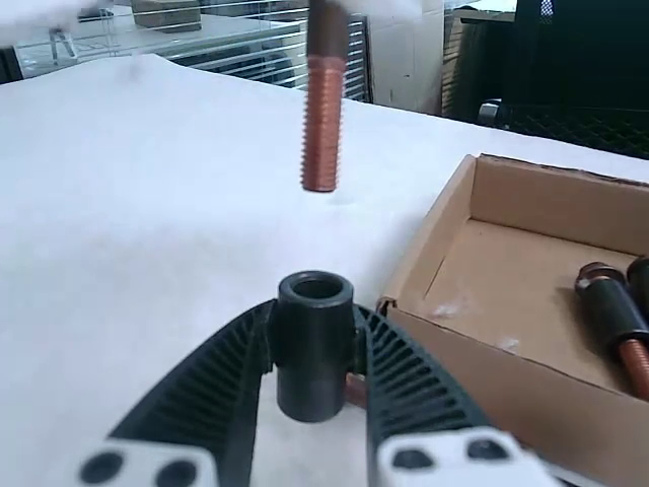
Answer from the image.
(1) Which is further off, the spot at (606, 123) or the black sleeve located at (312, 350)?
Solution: spot at (606, 123)
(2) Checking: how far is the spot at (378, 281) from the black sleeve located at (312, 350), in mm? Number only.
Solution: 121
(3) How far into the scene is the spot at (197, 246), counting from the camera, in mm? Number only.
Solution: 255
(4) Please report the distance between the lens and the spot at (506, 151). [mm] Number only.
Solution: 376
